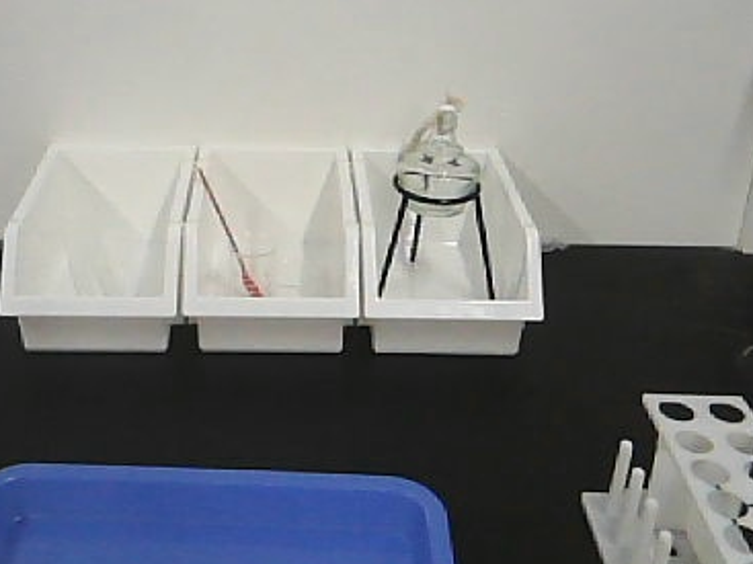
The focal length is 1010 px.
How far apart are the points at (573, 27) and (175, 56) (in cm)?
39.6
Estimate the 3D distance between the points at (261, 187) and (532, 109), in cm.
29.0
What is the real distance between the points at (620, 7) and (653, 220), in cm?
24.4
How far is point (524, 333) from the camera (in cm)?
88.0
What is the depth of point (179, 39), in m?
1.011
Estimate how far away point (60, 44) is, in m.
1.010
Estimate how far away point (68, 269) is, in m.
1.029
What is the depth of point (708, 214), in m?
1.086
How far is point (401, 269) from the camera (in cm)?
102.4
